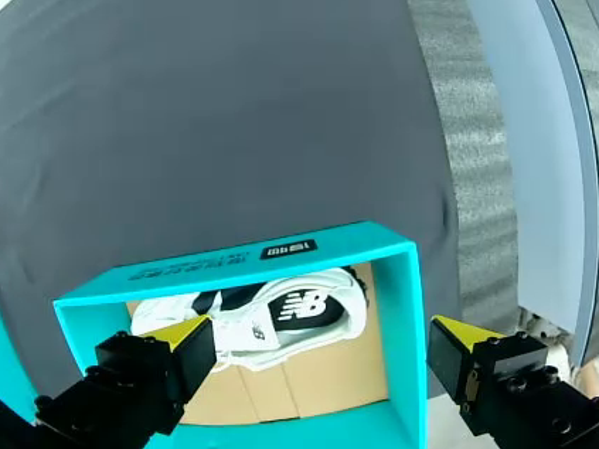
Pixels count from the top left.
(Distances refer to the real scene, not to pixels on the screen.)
Q: Let me check the distance from the spot at pixel (x=472, y=138) to the spot at pixel (x=415, y=92).
A: around 10.9 centimetres
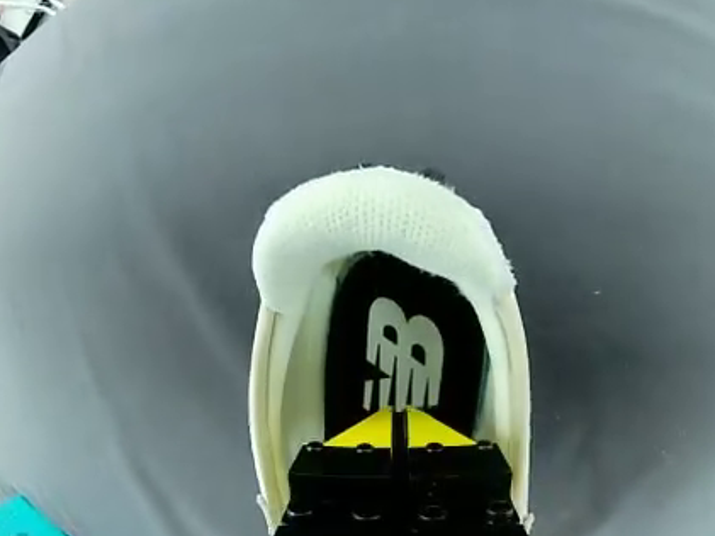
Q: Let me check the distance from the spot at pixel (x=299, y=226) to the spot at pixel (x=551, y=95).
A: around 16.4 centimetres
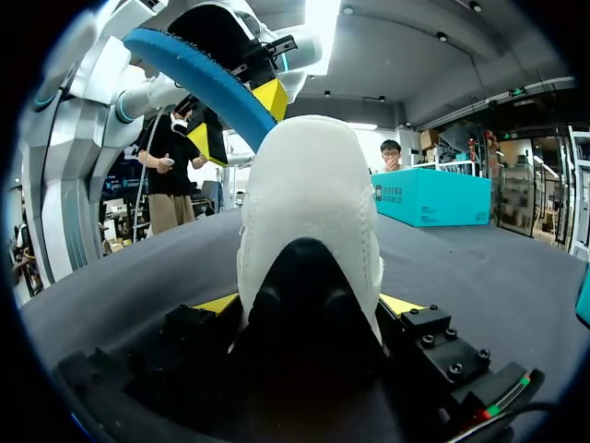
Q: Let me check the distance from the spot at pixel (x=300, y=180) to the spot at pixel (x=418, y=149).
A: around 567.6 centimetres
